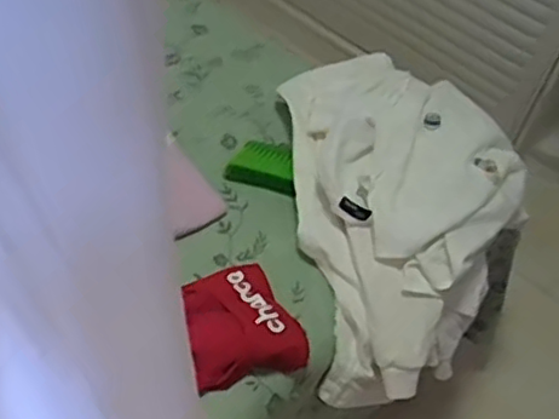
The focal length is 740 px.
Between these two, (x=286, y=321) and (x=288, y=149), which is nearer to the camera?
(x=286, y=321)

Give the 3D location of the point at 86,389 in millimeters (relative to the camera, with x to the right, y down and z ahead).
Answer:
(-118, 110, 446)

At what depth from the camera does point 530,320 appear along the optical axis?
66.70 inches

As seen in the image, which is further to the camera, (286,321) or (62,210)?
(286,321)

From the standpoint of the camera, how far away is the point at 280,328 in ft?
3.331

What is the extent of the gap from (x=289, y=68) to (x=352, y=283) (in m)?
0.562

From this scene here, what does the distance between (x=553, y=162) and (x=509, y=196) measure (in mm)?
914

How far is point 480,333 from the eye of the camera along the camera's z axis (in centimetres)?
160.5

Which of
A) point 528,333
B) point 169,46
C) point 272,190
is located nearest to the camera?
point 272,190

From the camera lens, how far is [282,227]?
1.210 meters

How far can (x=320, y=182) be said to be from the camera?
1.179 meters

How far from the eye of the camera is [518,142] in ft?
7.240

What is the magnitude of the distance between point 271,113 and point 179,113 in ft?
0.584

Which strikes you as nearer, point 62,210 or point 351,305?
point 62,210

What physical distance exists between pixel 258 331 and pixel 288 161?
36.9 centimetres

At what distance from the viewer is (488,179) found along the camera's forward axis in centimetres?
116.3

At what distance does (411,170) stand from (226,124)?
0.375 metres

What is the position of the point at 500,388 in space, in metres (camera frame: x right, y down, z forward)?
(0.466, 0.378, 1.602)

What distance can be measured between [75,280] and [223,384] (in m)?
0.638

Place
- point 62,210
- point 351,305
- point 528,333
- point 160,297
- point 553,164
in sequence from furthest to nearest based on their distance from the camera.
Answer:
1. point 553,164
2. point 528,333
3. point 351,305
4. point 160,297
5. point 62,210

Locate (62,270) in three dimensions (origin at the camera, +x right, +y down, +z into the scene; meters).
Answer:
(-0.113, 0.032, 0.378)

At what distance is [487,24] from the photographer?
189.0 cm

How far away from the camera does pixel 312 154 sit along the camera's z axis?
1.231 meters
